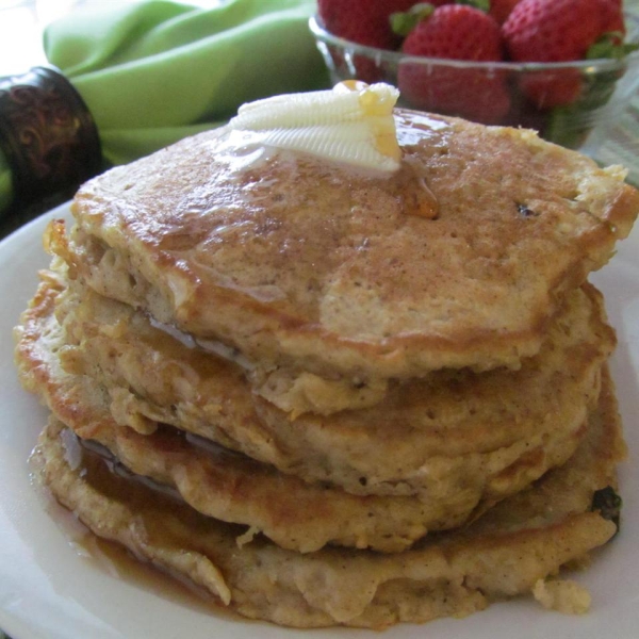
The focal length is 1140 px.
Q: Camera-wise, the strawberry at (455, 78) or the butter pat, which is closer?
A: butter pat
Q: How far back from the lens is pixel (93, 92), in cm?
A: 36.3
Q: What's the distance from my viewpoint to pixel (387, 193), in cm?
A: 23.9
Q: Pixel (367, 293) closer than 10 cm to the lens? (Y/N)
A: N
Q: Along the viewing direction, how far away is pixel (84, 423), in cm?
A: 23.9
